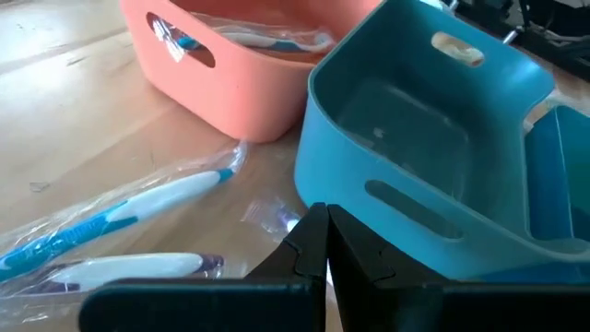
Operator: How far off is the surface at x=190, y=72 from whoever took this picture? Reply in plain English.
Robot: The picture puts the surface at x=190, y=72 at a depth of 17.7 cm.
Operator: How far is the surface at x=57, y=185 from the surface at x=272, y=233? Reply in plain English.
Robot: The surface at x=57, y=185 and the surface at x=272, y=233 are 12.0 cm apart.
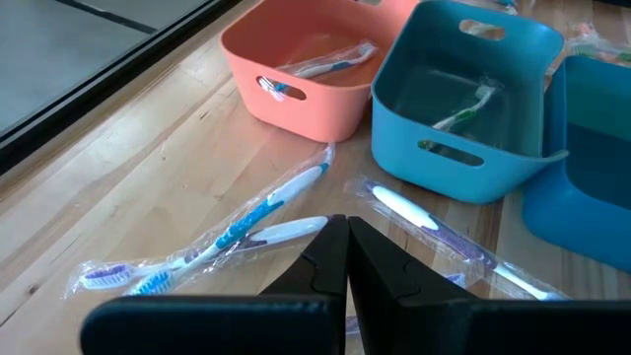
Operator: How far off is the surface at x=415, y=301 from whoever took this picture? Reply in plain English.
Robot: The picture puts the surface at x=415, y=301 at a depth of 5.6 cm.
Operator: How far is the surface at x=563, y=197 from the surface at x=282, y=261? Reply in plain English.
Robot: The surface at x=563, y=197 and the surface at x=282, y=261 are 21.0 cm apart.
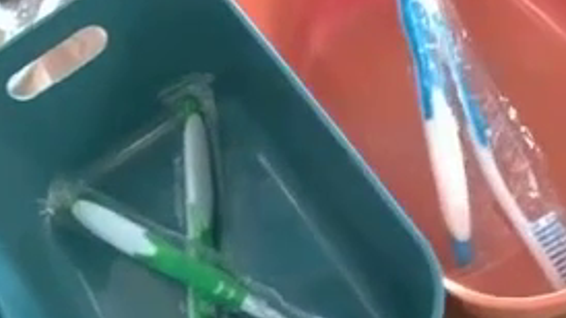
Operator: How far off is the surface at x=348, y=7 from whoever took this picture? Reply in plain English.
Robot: The picture puts the surface at x=348, y=7 at a depth of 33.7 cm.
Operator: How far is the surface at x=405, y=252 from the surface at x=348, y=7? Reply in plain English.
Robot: The surface at x=405, y=252 and the surface at x=348, y=7 are 15.8 cm apart.
